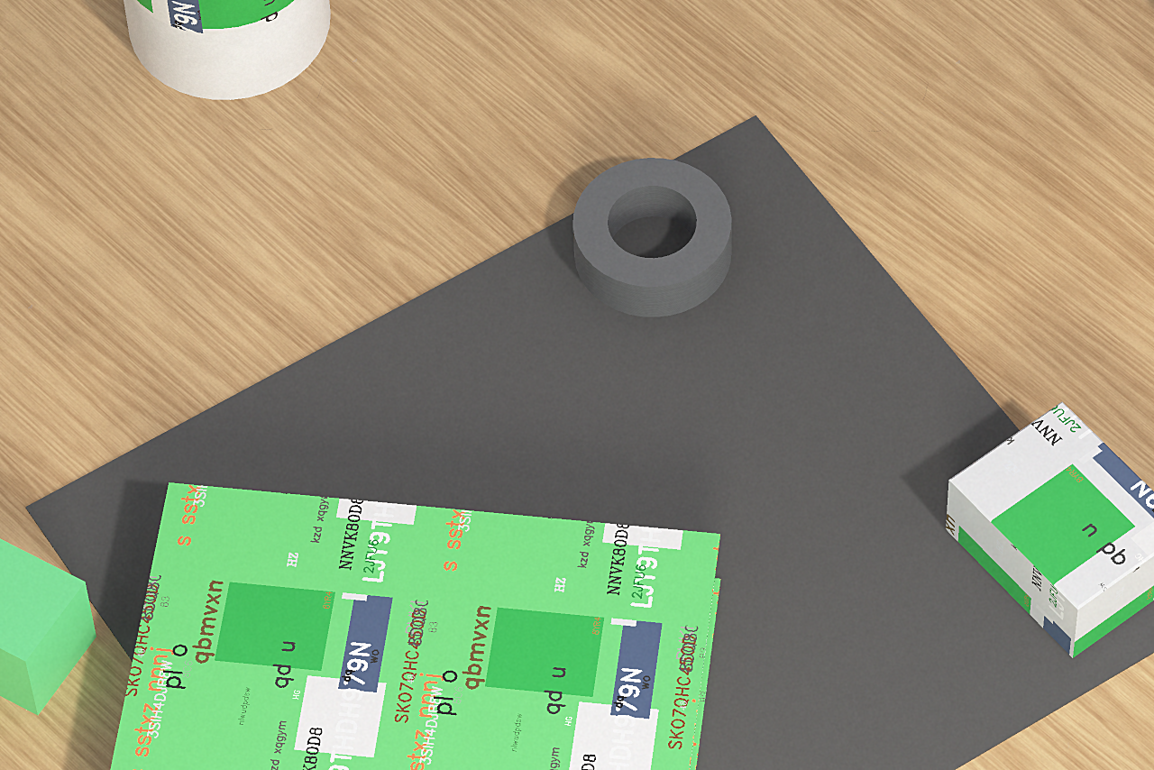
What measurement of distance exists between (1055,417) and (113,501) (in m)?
0.331

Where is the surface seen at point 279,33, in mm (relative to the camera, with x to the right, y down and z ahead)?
(-109, -129, 1856)

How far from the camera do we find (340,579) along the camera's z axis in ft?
5.654

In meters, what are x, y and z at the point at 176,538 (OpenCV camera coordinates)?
(-0.137, 0.053, 1.734)

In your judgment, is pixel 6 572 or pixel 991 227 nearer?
pixel 6 572

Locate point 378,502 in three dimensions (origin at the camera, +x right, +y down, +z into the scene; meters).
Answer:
(-0.068, 0.040, 1.740)

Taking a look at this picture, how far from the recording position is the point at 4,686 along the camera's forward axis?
172.9cm

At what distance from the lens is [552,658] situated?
1.704 m

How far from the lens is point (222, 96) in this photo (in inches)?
73.88

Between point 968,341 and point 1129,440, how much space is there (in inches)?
2.74

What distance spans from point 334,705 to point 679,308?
0.706 feet

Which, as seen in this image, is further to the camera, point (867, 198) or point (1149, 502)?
point (867, 198)

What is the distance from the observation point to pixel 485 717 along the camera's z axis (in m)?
1.692

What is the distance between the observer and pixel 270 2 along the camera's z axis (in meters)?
1.839

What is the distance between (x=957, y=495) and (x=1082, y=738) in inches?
3.69

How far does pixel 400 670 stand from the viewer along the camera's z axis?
1.703m

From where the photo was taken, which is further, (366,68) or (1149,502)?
(366,68)

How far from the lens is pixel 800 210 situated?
1.842 m

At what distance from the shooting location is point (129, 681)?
170.3 centimetres

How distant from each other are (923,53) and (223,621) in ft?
1.186

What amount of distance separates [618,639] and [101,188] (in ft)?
0.943
